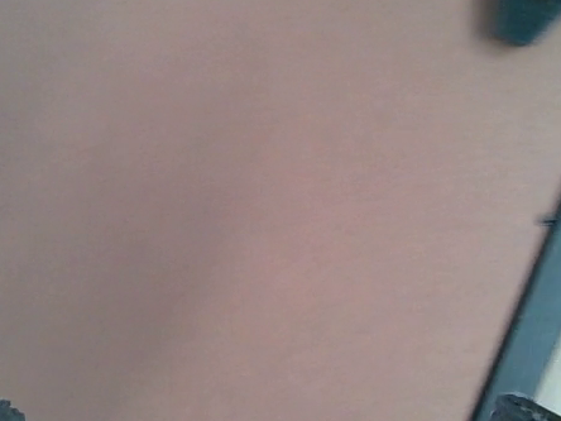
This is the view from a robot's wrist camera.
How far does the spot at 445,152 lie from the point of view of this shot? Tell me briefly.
Around 243 mm.
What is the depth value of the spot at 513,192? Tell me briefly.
Close to 237 mm.
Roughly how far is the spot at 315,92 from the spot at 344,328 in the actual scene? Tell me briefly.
Just about 121 mm.
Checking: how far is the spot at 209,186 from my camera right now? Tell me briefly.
Its depth is about 274 mm.
